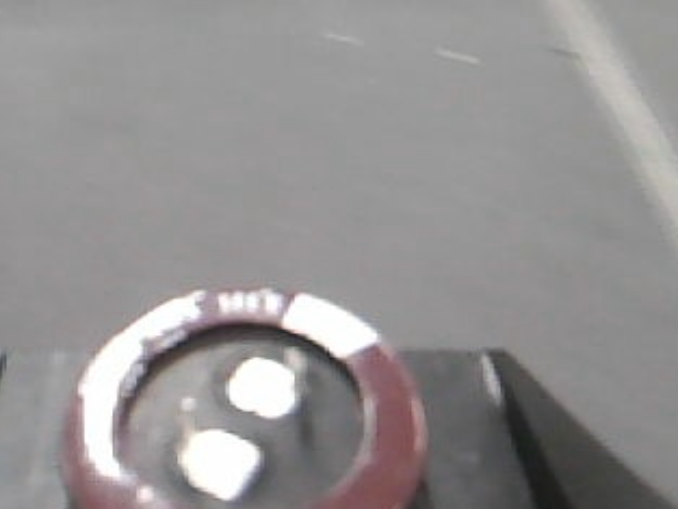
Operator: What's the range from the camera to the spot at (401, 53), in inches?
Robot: 34.0 in.
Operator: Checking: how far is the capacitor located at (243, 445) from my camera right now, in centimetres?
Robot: 9.3 cm.
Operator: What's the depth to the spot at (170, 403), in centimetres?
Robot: 9.5 cm.
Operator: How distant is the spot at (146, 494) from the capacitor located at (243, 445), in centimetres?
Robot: 1.0 cm.
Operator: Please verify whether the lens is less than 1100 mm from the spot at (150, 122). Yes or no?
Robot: Yes.
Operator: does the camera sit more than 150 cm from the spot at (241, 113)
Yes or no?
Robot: No.
